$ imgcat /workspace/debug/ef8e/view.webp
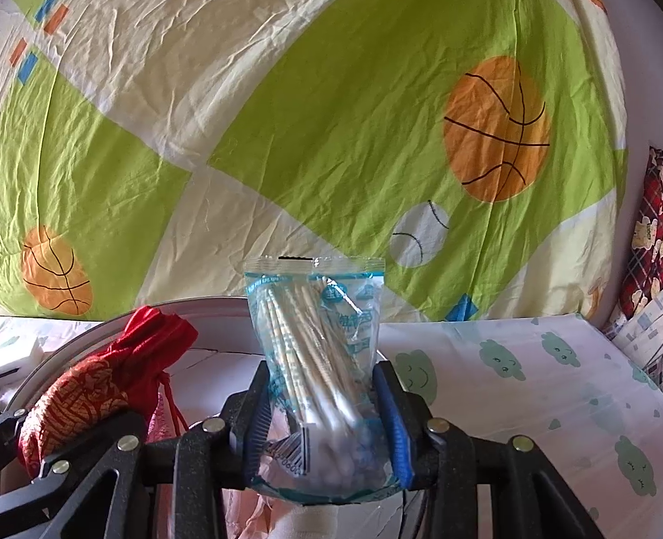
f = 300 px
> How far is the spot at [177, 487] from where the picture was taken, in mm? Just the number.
47
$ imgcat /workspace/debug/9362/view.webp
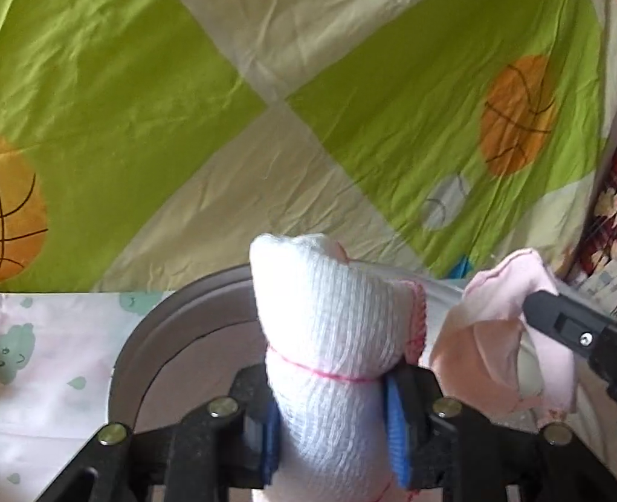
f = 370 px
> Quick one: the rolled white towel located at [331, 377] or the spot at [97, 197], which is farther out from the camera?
spot at [97, 197]
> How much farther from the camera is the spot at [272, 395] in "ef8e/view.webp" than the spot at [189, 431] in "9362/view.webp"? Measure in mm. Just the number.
29
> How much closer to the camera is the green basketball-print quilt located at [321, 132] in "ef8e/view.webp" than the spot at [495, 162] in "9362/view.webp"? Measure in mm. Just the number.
137
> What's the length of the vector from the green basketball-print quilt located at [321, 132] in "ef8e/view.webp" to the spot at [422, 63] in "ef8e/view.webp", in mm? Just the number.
125
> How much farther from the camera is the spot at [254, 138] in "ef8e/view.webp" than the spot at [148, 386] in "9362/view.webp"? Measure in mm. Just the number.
48
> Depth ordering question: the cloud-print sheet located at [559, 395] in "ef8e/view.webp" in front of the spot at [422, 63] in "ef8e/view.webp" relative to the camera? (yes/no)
yes
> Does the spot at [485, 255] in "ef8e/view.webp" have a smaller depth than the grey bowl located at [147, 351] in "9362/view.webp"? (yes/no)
no
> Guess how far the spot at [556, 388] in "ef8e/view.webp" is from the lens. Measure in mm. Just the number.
200
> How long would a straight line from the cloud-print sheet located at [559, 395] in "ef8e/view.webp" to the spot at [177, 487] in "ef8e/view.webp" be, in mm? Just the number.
294
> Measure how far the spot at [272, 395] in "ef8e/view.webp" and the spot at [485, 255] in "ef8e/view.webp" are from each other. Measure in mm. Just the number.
281
